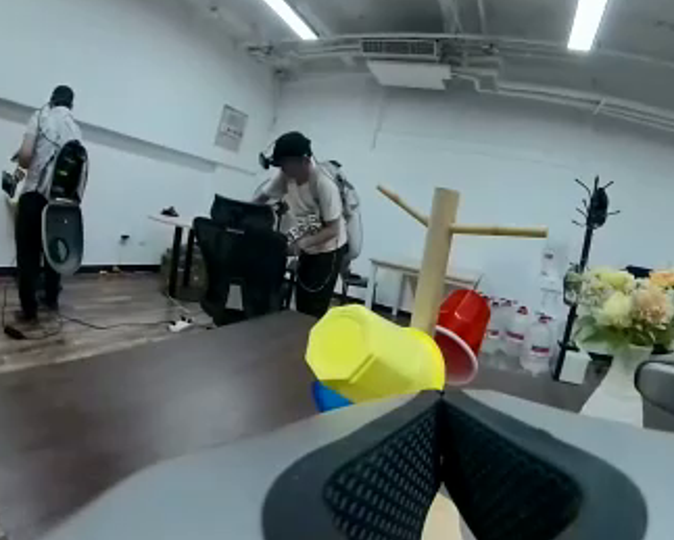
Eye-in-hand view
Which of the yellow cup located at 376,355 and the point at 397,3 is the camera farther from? point at 397,3
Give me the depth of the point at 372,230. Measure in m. 3.80
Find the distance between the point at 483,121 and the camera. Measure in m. 3.09
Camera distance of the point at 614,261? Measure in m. 2.43
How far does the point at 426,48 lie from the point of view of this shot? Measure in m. 2.62
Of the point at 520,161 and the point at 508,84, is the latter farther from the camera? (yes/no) No.
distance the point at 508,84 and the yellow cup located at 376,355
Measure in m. 3.42
